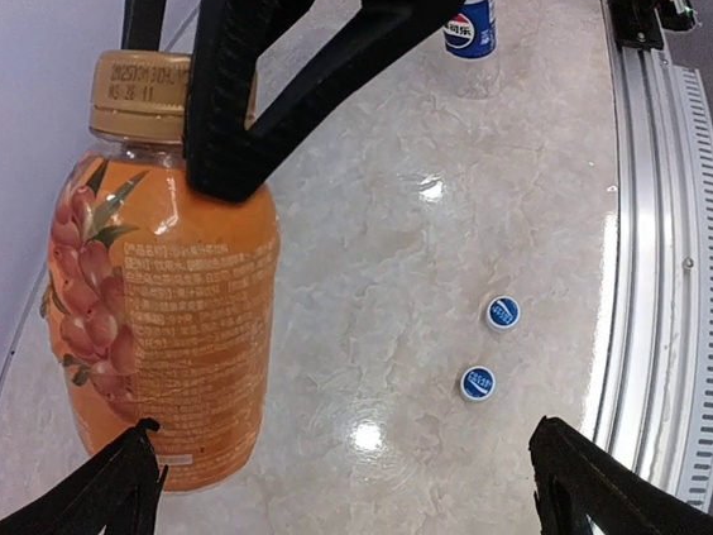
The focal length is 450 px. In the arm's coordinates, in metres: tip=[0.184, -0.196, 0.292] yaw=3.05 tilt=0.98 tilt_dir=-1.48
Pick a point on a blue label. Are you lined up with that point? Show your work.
Blue label: pixel (469, 34)
Where the gripper would land, going straight down: (436, 451)
Gap right in the picture ~ 0.090 m
Gap up in the picture ~ 0.361 m
Picture right, in the arm's axes = (cos(yaw), sin(yaw)) = (cos(3.05), sin(3.05)) = (-0.996, 0.091)
Picture up, in the arm's axes = (-sin(yaw), cos(yaw)) = (-0.091, -0.996)
Move = gap right * picture right + gap up * picture up = 0.090 * (-0.996, 0.091) + 0.361 * (-0.091, -0.996) = (-0.122, -0.351) m
New position = tip + move = (0.184, -0.196) + (-0.122, -0.351) = (0.062, -0.547) m
Distance to move = sqrt((-0.122)**2 + (-0.351)**2) = 0.372 m
Lined up (within 0.02 m)? 0.372 >= 0.02, so no
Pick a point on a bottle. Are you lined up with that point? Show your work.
Bottle: pixel (161, 294)
Where the gripper would land, going straight down: (436, 451)
Gap right in the picture ~ -0.026 m
Gap up in the picture ~ 0.029 m
Picture right, in the arm's axes = (cos(yaw), sin(yaw)) = (cos(3.05), sin(3.05)) = (-0.996, 0.091)
Picture up, in the arm's axes = (-sin(yaw), cos(yaw)) = (-0.091, -0.996)
Move = gap right * picture right + gap up * picture up = -0.026 * (-0.996, 0.091) + 0.029 * (-0.091, -0.996) = (0.023, -0.031) m
New position = tip + move = (0.184, -0.196) + (0.023, -0.031) = (0.207, -0.227) m
Distance to move = sqrt(0.023**2 + (-0.031)**2) = 0.039 m
Lined up (within 0.02 m)? 0.039 >= 0.02, so no
